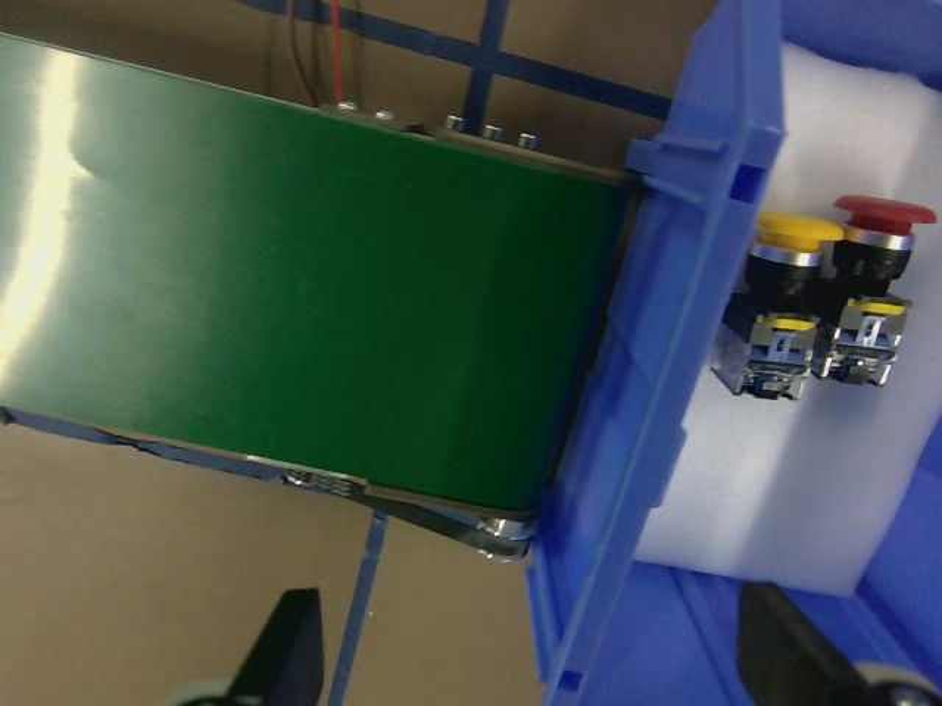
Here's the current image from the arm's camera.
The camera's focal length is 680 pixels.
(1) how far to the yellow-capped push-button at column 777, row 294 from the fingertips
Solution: approx. 7.9 inches
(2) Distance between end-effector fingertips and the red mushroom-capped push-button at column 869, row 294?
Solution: approx. 8.9 inches
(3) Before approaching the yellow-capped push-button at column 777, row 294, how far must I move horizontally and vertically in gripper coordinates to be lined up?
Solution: right by 4.7 inches, then up by 2.8 inches
